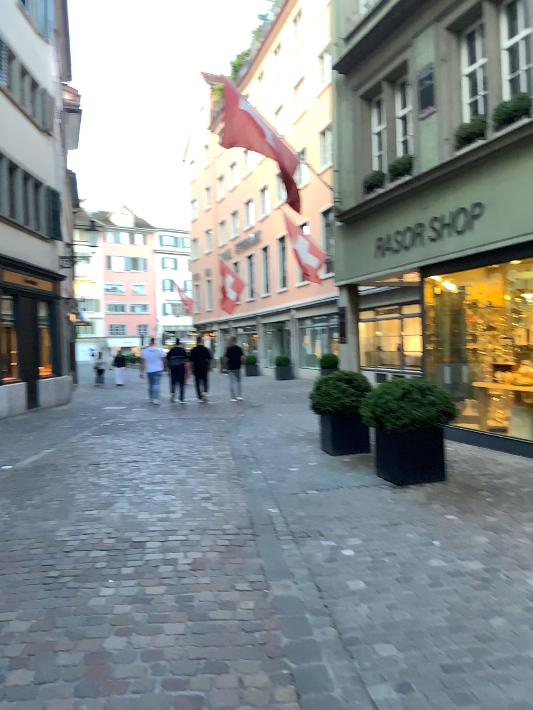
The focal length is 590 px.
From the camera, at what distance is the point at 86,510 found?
4590 millimetres

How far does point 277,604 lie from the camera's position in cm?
304

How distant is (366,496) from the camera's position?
493cm

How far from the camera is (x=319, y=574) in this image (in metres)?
3.43

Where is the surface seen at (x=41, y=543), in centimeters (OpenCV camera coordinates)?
(-147, 129, 390)

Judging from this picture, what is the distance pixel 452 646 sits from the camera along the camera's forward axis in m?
2.58

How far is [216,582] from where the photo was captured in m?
3.30

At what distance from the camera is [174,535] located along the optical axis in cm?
406

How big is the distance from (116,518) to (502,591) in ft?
8.79

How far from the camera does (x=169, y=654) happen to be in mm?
2527

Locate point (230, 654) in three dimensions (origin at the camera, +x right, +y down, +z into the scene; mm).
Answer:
(-150, 1321, 2543)

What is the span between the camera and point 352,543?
12.8 ft

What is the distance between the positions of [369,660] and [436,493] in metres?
2.69

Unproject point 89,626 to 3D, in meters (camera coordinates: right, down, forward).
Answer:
(-0.82, 1.30, 2.75)
